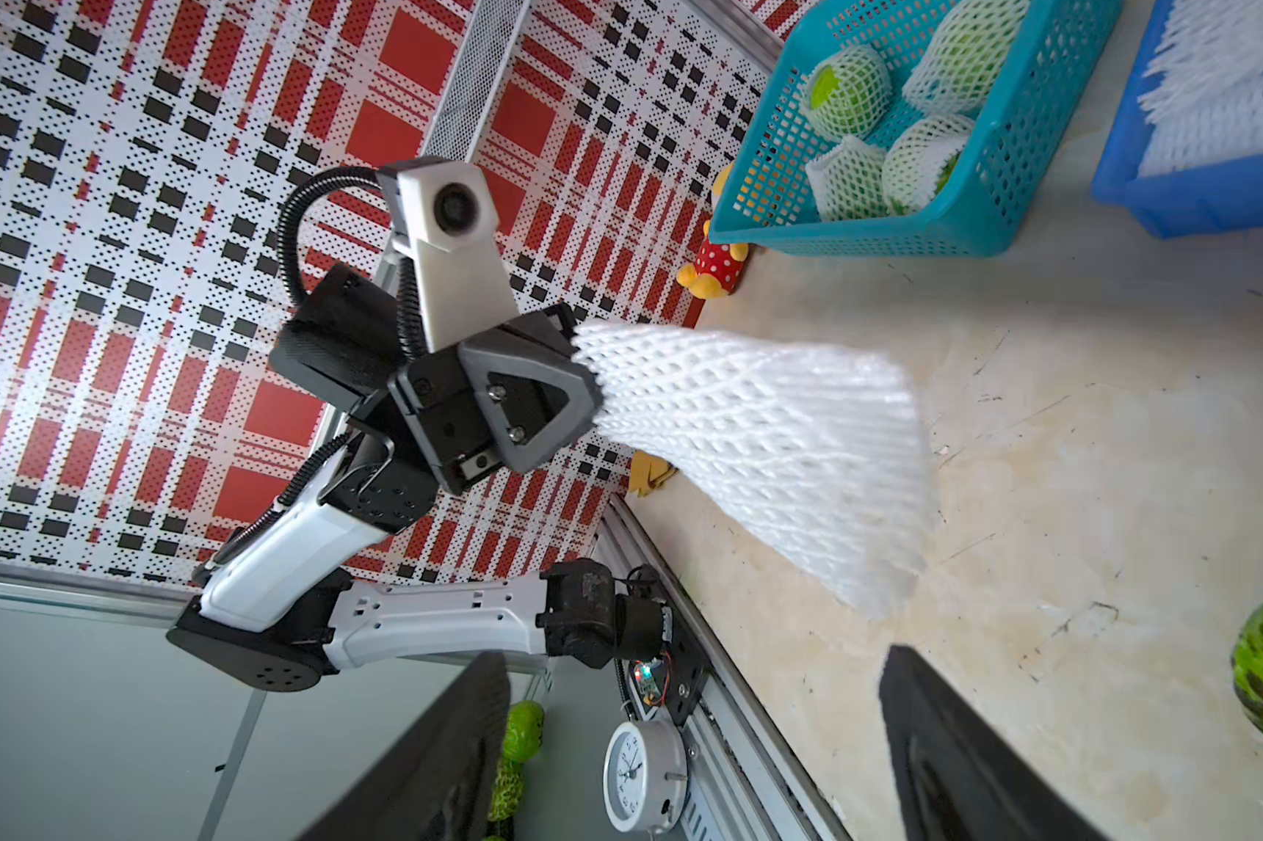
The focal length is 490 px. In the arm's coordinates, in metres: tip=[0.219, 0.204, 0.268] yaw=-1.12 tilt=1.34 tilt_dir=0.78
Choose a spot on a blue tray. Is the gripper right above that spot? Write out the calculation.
Blue tray: at (1244, 202)
Going straight down, the gripper lands at: (1190, 782)
Offset right in the image ≈ 0.141 m
Offset up in the image ≈ 0.203 m
Image right, in the arm's axes = (cos(yaw), sin(yaw)) = (cos(-1.12), sin(-1.12)) = (0.436, -0.900)
Image up, in the arm's axes = (-sin(yaw), cos(yaw)) = (0.900, 0.436)
Move = offset right × image right + offset up × image up = 0.141 × (0.436, -0.900) + 0.203 × (0.900, 0.436) = (0.244, -0.038) m
Goal = tip + move = (0.219, 0.204) + (0.244, -0.038) = (0.463, 0.166) m
Distance to move = √(0.244² + (-0.038)²) = 0.247 m
Lined up (within 0.02 m)? 0.247 ≥ 0.02, so no
